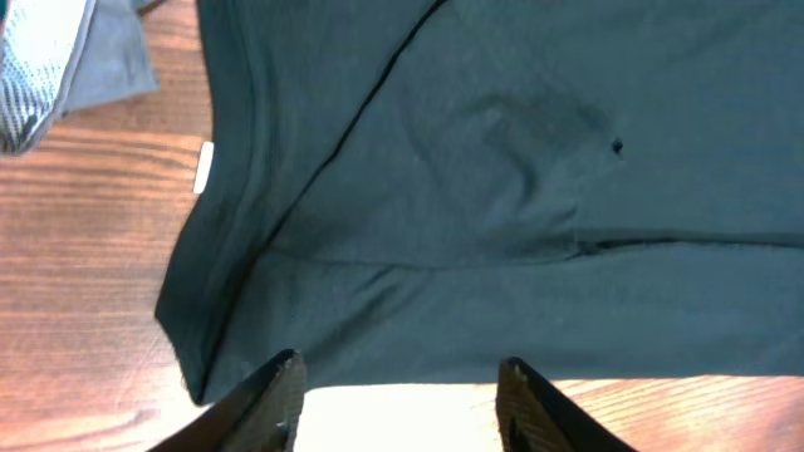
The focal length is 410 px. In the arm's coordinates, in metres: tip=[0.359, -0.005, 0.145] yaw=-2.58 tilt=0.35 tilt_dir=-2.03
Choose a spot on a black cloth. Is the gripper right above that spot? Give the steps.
Black cloth: pixel (506, 183)
Going straight down, the gripper lands at: (323, 214)
Offset right in the picture ≈ 0.118 m
Offset up in the picture ≈ 0.013 m
Picture right, in the arm's axes = (cos(yaw), sin(yaw)) = (cos(-2.58), sin(-2.58)) = (-0.846, -0.533)
Picture up, in the arm's axes = (-sin(yaw), cos(yaw)) = (0.533, -0.846)
Move = offset right × picture right + offset up × picture up = 0.118 × (-0.846, -0.533) + 0.013 × (0.533, -0.846) = (-0.093, -0.074) m
Goal = tip + move = (0.359, -0.005) + (-0.093, -0.074) = (0.266, -0.079) m
Length of the move = √((-0.093)² + (-0.074)²) = 0.119 m
Lined up (within 0.02 m)? 0.119 ≥ 0.02, so no
